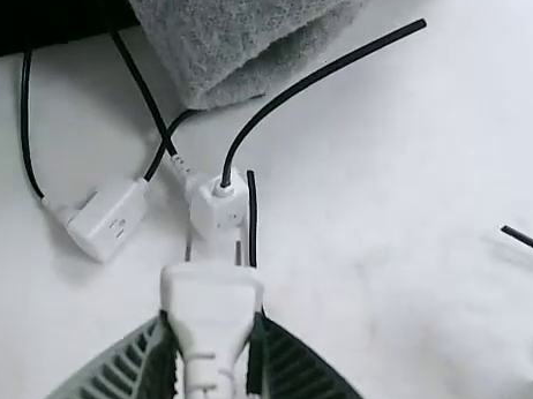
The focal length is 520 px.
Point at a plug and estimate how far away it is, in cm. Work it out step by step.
Location: (104, 223)
Opposite edges: (95, 193), (109, 257)
Size in pixels = √((109 - 95)² + (257 - 193)²) = 66 px
Physical size ≈ 4.1 cm
Depth = focal length × physical size / size in pixels = 520 × 4.1 / 66 = 32.3 cm
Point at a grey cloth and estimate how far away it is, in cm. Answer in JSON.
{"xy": [232, 21], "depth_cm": 29.1}
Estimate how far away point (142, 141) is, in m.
0.377
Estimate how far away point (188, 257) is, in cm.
33.4
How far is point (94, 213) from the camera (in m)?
0.313
